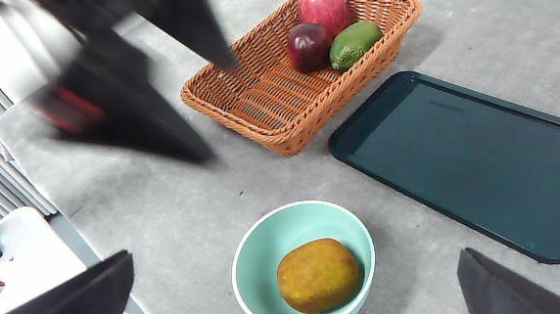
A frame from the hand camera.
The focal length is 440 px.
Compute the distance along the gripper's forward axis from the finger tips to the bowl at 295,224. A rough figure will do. 259 mm.
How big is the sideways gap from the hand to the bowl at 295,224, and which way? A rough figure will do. 1 mm to the left.
